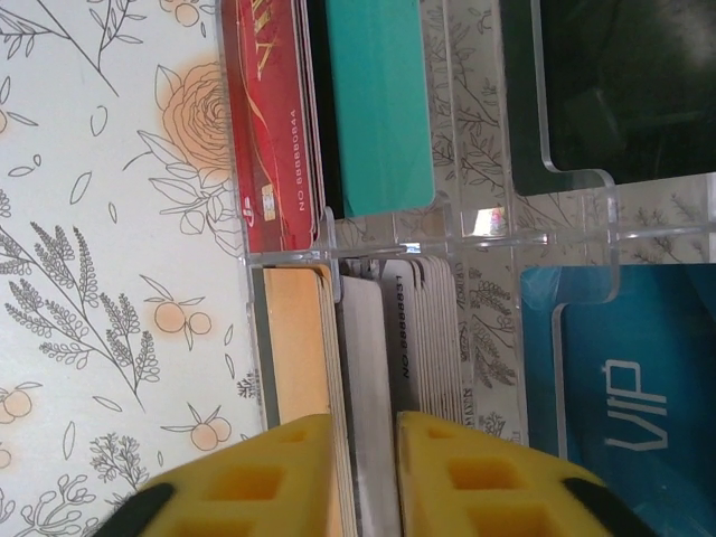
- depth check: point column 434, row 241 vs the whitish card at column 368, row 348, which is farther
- Point column 434, row 241
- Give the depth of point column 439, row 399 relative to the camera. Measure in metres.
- 0.103m
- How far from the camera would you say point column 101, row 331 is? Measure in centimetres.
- 15.8cm
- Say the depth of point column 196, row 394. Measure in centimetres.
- 16.5cm
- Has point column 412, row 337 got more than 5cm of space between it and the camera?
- Yes
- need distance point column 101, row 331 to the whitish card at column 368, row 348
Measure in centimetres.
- 11.0cm
